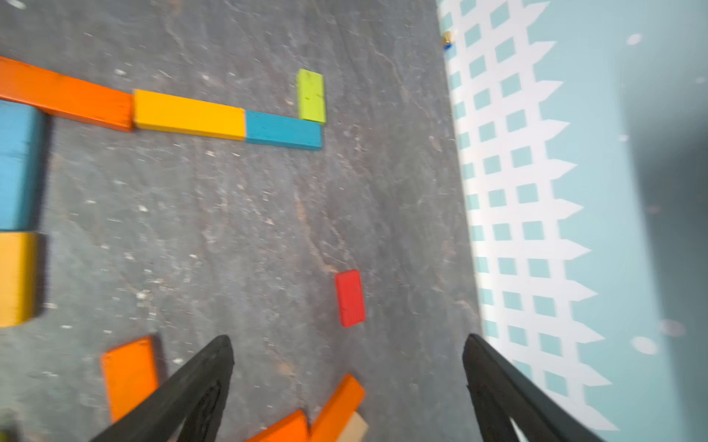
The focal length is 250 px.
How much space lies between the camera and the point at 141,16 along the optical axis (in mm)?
241

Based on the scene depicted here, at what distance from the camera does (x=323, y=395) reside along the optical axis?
0.976 feet

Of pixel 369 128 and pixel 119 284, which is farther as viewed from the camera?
pixel 369 128

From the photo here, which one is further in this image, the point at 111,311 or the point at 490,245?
the point at 490,245

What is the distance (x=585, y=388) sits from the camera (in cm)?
39.3

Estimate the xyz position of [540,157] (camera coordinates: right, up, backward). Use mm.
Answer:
(326, 89, -419)

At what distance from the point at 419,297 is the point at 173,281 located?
0.331m

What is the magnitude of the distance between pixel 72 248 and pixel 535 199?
0.597 metres

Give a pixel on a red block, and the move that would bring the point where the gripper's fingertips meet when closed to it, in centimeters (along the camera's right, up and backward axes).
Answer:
(351, 299), offset (0.4, -5.0, -22.0)

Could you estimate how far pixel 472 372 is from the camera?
0.296 ft

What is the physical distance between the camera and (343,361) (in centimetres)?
31.7

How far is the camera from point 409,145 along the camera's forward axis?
0.425m

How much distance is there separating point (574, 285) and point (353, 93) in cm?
44.9

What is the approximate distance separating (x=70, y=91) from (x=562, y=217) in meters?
0.614

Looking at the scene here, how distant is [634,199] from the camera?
335 millimetres

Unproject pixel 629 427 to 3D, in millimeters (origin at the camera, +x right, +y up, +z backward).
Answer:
(403, -285, -354)

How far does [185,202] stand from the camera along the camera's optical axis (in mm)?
244

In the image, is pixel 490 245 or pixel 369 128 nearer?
pixel 369 128
